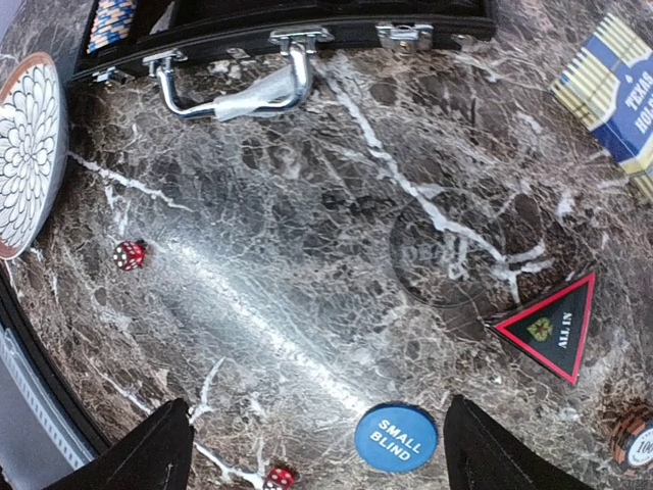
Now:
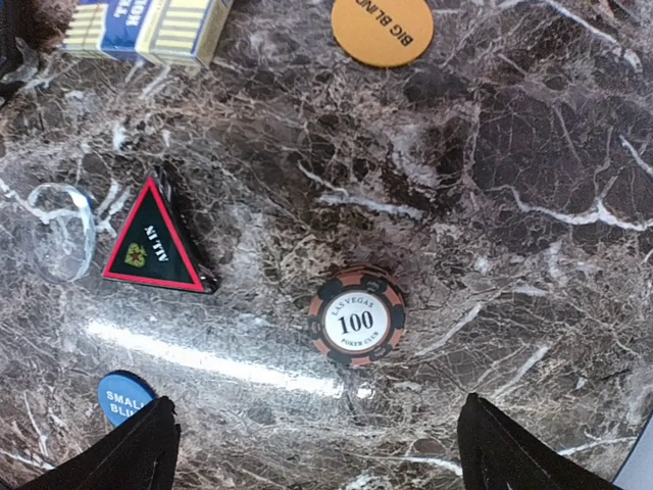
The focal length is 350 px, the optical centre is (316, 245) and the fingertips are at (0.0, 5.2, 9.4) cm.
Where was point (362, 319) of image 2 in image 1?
[649, 446]
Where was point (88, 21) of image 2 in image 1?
[598, 80]
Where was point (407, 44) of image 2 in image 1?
out of view
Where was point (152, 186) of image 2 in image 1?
[591, 282]
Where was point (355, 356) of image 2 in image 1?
[630, 468]
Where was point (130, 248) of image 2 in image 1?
[540, 320]
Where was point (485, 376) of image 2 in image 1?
out of view
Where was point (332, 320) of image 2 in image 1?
[638, 441]
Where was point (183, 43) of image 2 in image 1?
out of view
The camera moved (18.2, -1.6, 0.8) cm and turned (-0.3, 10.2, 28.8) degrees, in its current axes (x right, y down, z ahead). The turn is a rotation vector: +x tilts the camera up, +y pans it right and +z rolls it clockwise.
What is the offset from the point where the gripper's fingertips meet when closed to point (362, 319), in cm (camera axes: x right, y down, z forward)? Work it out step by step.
Same point in image 1: (649, 446)
Lens distortion: too large to triangulate
Depth ≈ 14.0 cm
Right of the camera = (x - centre x) · depth / focal length = (362 - 316) · 14.0 / 350 = 1.8 cm
Down from the camera = (y - centre y) · depth / focal length = (319 - 245) · 14.0 / 350 = 3.0 cm
From the fingertips = (right, down, depth) - fingertips = (1.8, 3.0, 14.0) - (0.0, 5.2, 9.4) = (1.8, -2.2, 4.6) cm
Between the fingers? no
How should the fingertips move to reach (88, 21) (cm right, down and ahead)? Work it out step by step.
Same point in image 1: (598, 80)
Lens distortion: too large to triangulate
Depth ≈ 13.2 cm
Right of the camera ≈ -12.2 cm
Down from the camera ≈ -11.9 cm
From the fingertips = (right, down, depth) - fingertips = (-12.2, -11.9, 13.2) - (0.0, 5.2, 9.4) = (-12.2, -17.1, 3.8) cm
Between the fingers? no
